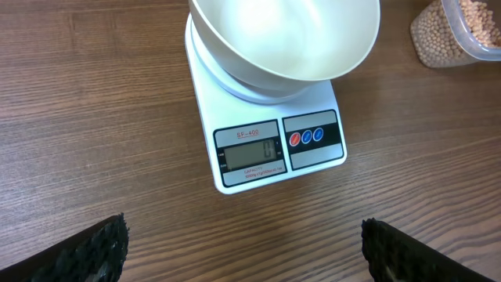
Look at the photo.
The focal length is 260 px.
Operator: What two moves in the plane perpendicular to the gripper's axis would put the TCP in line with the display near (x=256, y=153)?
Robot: The gripper should go 0.5 centimetres right and 4.8 centimetres down.
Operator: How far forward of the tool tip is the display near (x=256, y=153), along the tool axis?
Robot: 14.8 centimetres more.
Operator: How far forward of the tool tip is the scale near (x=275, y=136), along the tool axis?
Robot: 16.3 centimetres more.
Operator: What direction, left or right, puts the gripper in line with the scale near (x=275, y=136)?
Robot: The scale near (x=275, y=136)? right.
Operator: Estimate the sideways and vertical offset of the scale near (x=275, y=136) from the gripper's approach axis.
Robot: To line the gripper up with the scale near (x=275, y=136) in its own frame, it should move 2.5 centimetres right and 3.7 centimetres down.
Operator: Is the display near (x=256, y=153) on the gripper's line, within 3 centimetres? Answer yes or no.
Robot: No.
